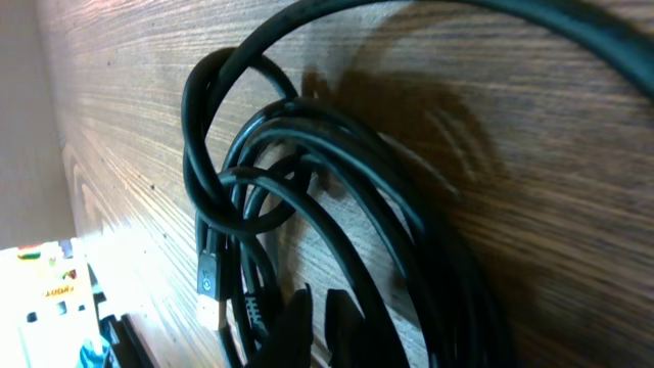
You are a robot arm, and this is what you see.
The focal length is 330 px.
Operator: Distance of the spot at column 540, row 330 from the lens? No need to be exact.
Robot: about 3 inches
Operator: Distance of the spot at column 419, row 39 from the lens? No need to be exact.
Robot: about 3 inches
Operator: Distance of the spot at column 439, row 239 from the lens? No need to be exact.
Robot: about 3 inches
Operator: Distance of the spot at column 225, row 275 from the lens? No need to be exact.
Robot: about 5 inches
Operator: Distance of the spot at column 347, row 268 from the lens? No need to be exact.
Robot: about 3 inches
Operator: Distance of the spot at column 107, row 335 from the lens? No need to be exact.
Robot: about 16 inches
